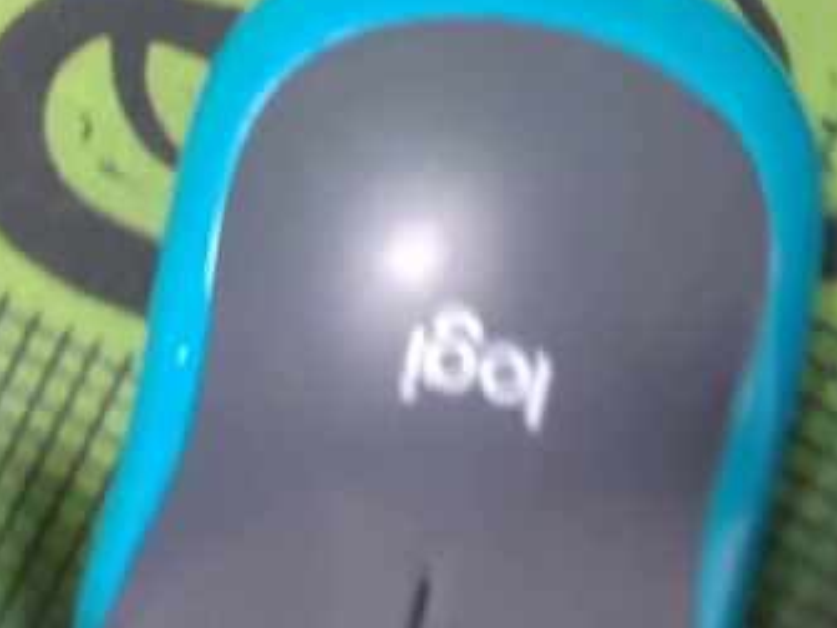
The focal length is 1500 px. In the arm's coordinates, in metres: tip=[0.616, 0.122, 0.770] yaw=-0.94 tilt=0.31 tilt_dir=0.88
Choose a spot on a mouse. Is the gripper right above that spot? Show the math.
Mouse: pixel (467, 380)
Going straight down, the gripper lands at: (397, 519)
Gap right in the image ~ 0.006 m
Gap up in the image ~ 0.012 m
Image right, in the arm's axes = (cos(yaw), sin(yaw)) = (cos(-0.94), sin(-0.94)) = (0.590, -0.808)
Image up, in the arm's axes = (-sin(yaw), cos(yaw)) = (0.808, 0.590)
Move = gap right * image right + gap up * image up = 0.006 * (0.590, -0.808) + 0.012 * (0.808, 0.590) = (0.013, 0.002) m
Goal = tip + move = (0.616, 0.122) + (0.013, 0.002) = (0.629, 0.124) m
Length of the move = sqrt(0.013**2 + 0.002**2) = 0.013 m
Lined up (within 0.02 m)? 0.013 < 0.02, so yes
